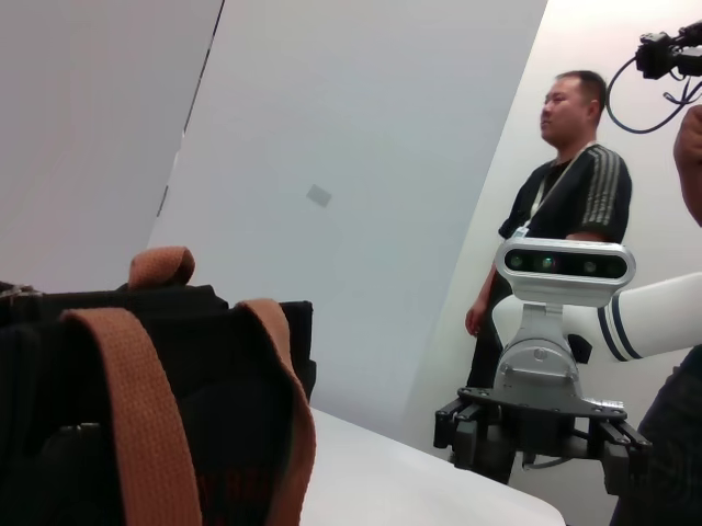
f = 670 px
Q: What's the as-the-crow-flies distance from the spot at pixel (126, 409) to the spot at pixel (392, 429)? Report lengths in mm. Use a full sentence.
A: The segment joining the spot at pixel (126, 409) and the spot at pixel (392, 429) has a length of 746 mm.
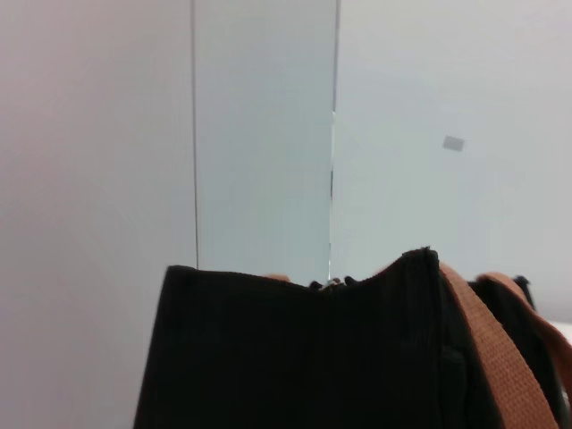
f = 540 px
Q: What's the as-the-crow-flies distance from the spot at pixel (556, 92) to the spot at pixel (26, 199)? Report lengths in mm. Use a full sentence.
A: The segment joining the spot at pixel (556, 92) and the spot at pixel (26, 199) has a length of 749 mm.
